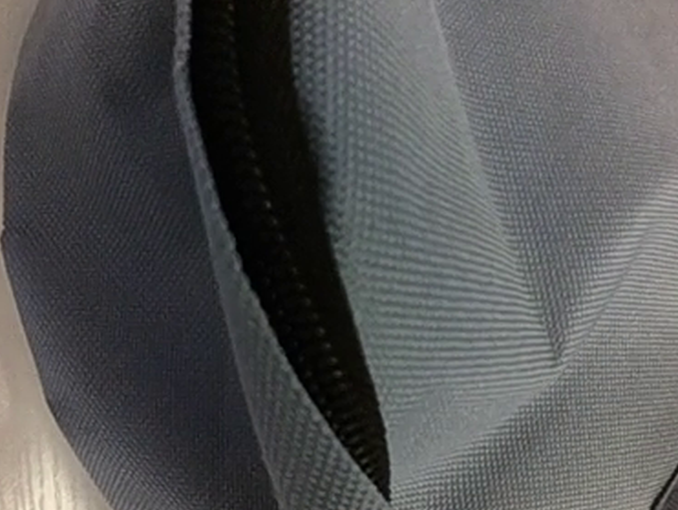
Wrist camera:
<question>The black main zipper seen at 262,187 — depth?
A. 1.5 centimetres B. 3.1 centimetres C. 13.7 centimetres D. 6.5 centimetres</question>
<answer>D</answer>
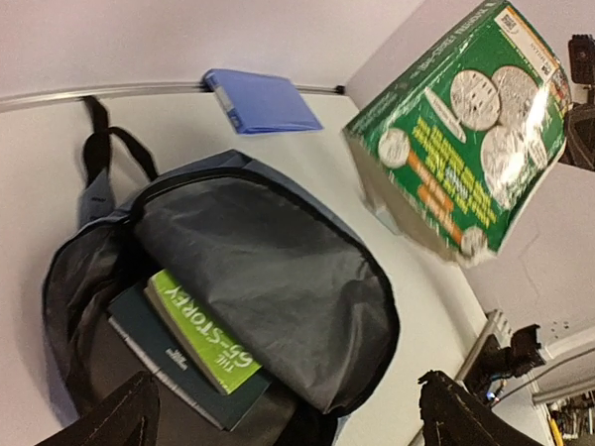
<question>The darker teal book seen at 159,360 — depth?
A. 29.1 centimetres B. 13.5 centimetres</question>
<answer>A</answer>
